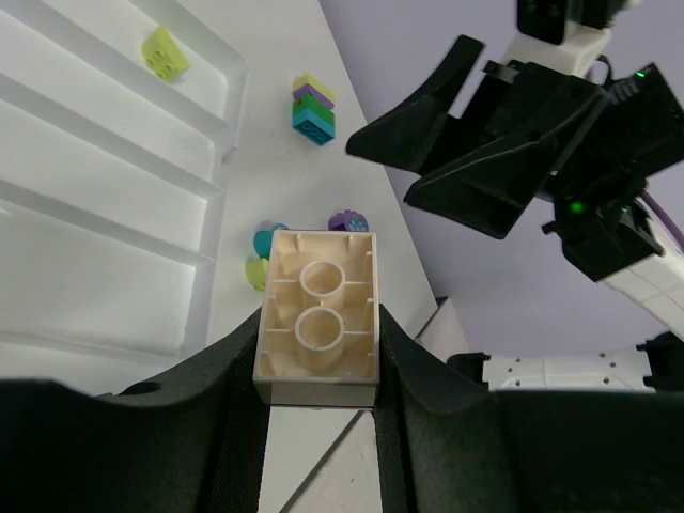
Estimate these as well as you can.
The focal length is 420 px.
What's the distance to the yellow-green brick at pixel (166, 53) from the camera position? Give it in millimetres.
The yellow-green brick at pixel (166, 53) sits about 430 mm away.
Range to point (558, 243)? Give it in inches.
29.7 in from the camera.
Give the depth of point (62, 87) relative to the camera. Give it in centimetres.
The depth is 36.4 cm.
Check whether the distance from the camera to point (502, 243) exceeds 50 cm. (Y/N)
Y
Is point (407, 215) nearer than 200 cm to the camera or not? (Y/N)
Y
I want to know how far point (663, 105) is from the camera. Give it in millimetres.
275 mm, roughly.
